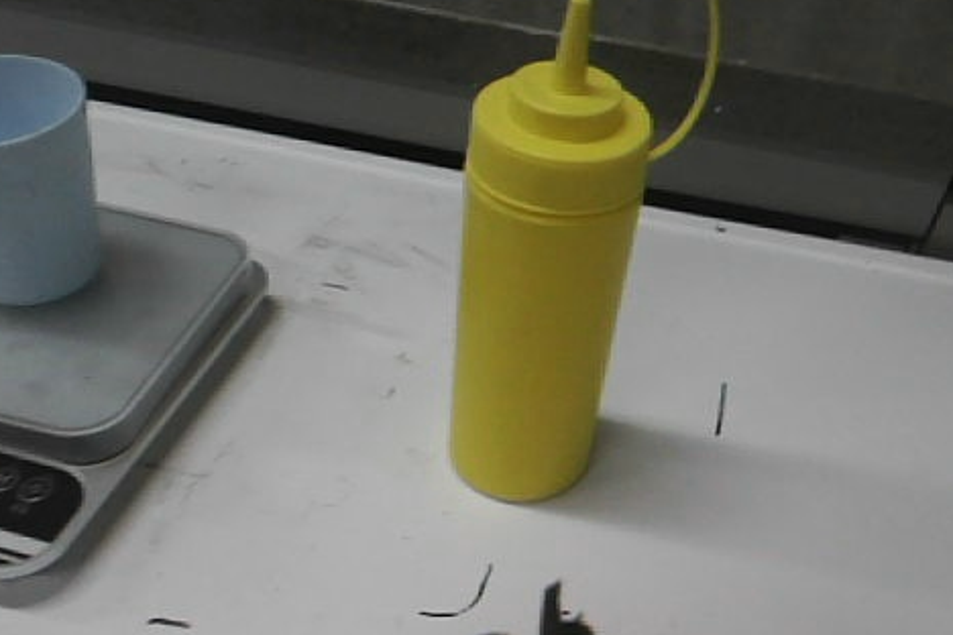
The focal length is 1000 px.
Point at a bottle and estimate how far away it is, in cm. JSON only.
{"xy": [556, 161], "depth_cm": 30.8}
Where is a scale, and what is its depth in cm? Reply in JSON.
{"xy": [19, 418], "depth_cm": 39.3}
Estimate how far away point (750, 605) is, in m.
0.402
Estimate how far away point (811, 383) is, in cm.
50.2
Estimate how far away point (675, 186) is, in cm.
60.6
